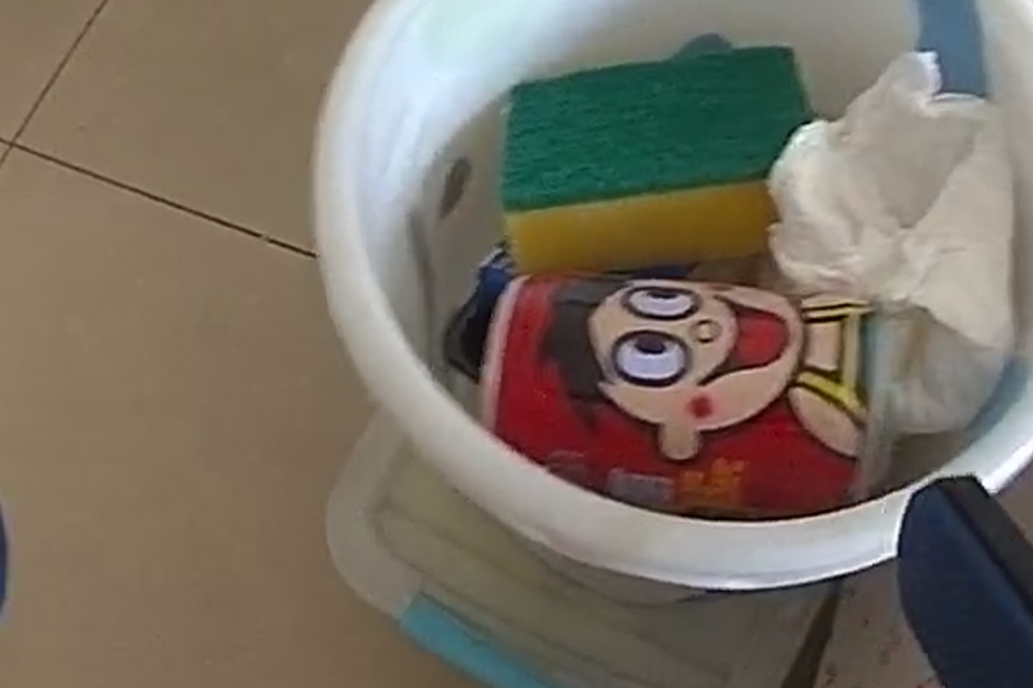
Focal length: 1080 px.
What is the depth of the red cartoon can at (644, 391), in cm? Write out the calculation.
Real size ≈ 8.5 cm
Edges: (482, 376), (869, 414)
Apparent size = sqrt((869 - 482)^2 + (414 - 376)^2) = 389 px
Depth = focal length * real size / apparent size = 1080 * 8.5 / 389 = 23.6 cm
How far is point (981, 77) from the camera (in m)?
0.260
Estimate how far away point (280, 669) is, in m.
0.468
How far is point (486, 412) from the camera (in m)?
0.237
